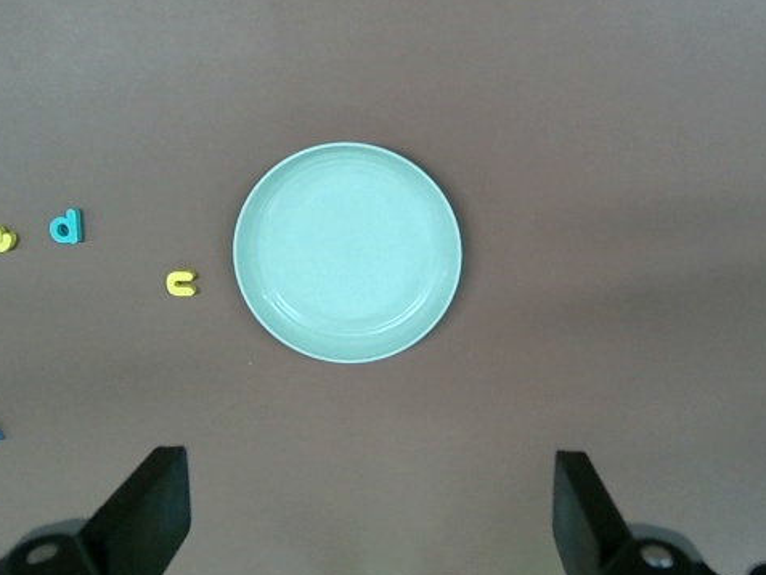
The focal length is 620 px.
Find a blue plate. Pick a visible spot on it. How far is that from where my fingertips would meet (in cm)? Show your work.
Where the fingertips would meet: at (377, 464), depth ≈ 16.4 cm
Blue plate: at (347, 236), depth ≈ 55.9 cm
Forward = object depth - fingertip depth = 55.9 - 16.4 = 39.5 cm
Right of the fingertips ≈ -5.3 cm
Down from the fingertips ≈ -6.1 cm
Straight-line distance = √(forward² + right² + down²) = √(39.5² + (-5.3)² + (-6.1)²) = 40.3 cm
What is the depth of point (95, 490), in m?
0.624
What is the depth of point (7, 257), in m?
0.566
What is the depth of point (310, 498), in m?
0.628
